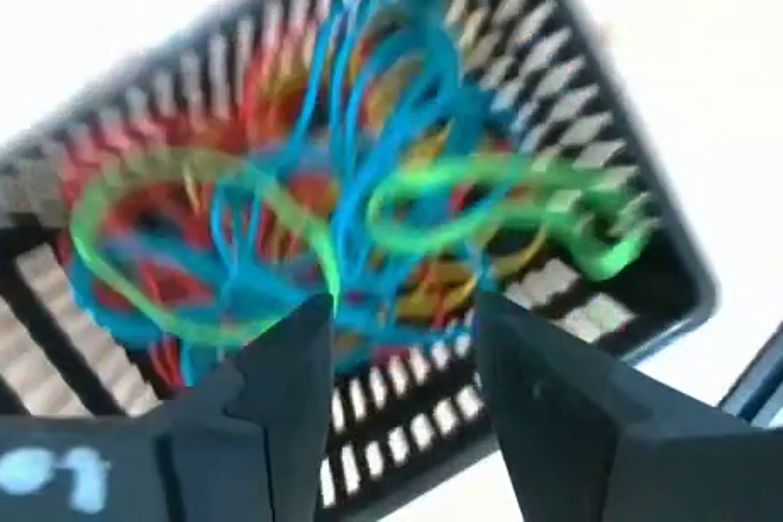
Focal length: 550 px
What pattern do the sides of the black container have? They have rows of slot-like openings that let the light surface behind show through.
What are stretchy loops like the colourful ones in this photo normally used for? Holding items together in a bundle
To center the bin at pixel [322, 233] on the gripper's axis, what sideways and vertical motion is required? Jog 2.0 centimetres left and 0.3 centimetres up.
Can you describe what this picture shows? A dark two-fingered gripper is over a black slotted basket holding a tangle of blue, red, green and yellow rubber bands on a white surface.
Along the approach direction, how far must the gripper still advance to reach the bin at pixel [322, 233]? 3.9 centimetres ahead.
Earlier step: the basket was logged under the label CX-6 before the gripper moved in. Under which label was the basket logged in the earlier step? CX-6
